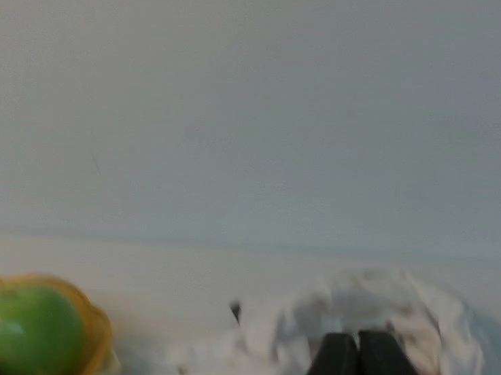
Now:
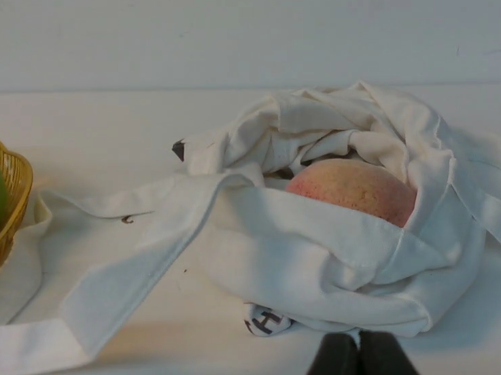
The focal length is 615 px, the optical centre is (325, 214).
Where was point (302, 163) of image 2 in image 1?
hidden
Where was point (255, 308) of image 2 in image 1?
out of view
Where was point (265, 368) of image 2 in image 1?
out of view
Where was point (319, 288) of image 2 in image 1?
out of view
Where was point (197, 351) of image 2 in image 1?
out of view
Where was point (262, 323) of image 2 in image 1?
out of view
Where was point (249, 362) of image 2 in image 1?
out of view
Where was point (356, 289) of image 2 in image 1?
out of view
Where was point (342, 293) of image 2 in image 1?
out of view
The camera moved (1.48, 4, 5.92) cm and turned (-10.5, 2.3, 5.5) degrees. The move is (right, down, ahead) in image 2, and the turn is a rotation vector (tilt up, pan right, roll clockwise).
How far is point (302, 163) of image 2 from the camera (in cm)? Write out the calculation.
In image 1: hidden, so can't triangulate
Estimated depth ≈ 43.9 cm
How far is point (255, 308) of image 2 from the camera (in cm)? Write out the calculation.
In image 1: out of view, so can't triangulate
Estimated depth ≈ 33.4 cm
